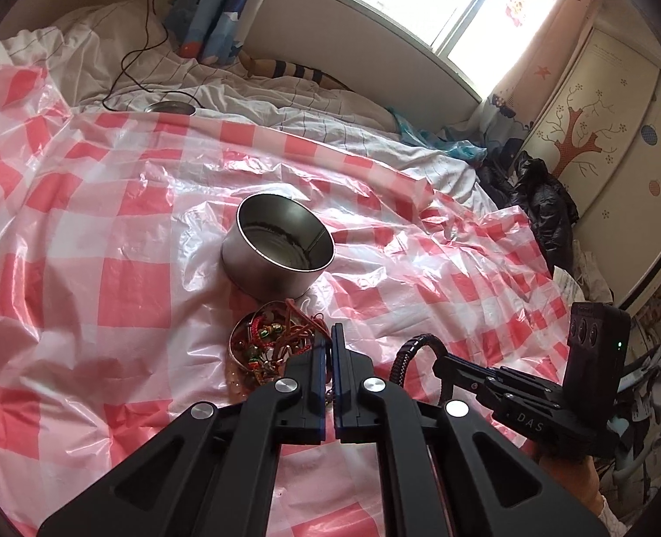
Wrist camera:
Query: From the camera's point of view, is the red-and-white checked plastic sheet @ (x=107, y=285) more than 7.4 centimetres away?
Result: yes
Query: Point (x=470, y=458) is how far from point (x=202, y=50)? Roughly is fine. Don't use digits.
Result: eighty-five centimetres
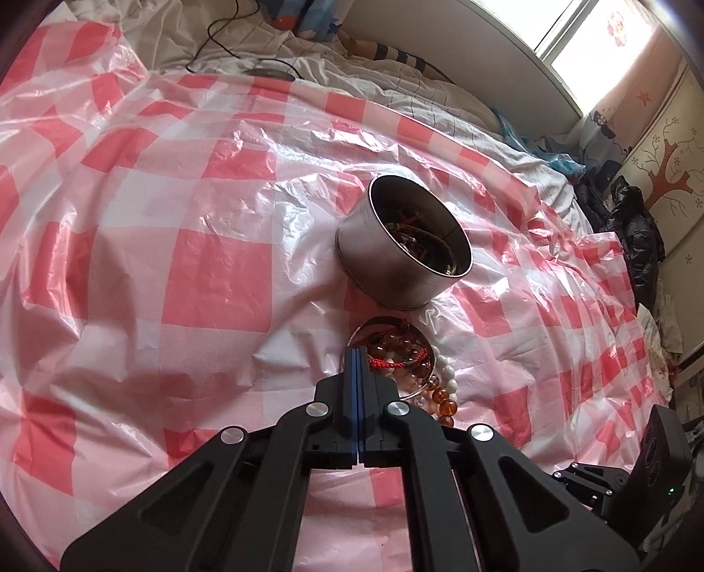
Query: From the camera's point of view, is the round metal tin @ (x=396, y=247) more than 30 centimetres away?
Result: no
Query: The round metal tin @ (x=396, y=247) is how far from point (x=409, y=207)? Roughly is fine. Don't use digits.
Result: eight centimetres
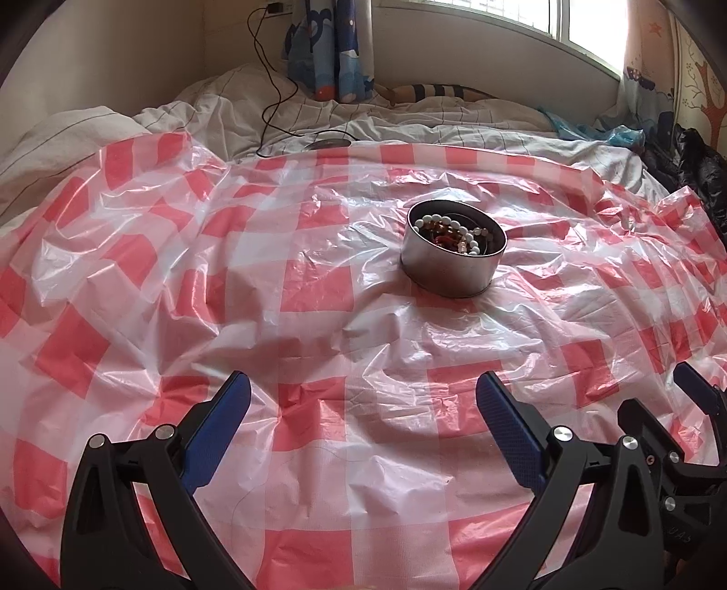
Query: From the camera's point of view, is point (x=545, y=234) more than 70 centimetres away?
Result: no
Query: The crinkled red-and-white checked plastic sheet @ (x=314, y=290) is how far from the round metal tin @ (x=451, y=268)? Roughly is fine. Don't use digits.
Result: twelve centimetres
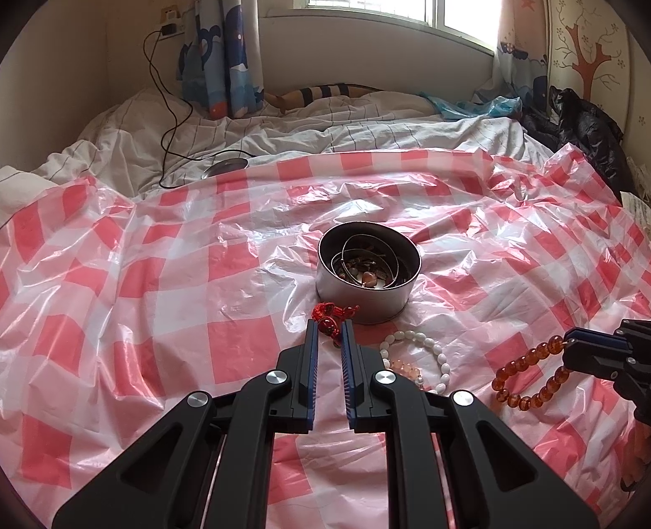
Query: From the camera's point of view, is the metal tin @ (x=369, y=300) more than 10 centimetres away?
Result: yes
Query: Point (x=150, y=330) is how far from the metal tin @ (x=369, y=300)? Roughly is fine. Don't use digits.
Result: twenty centimetres
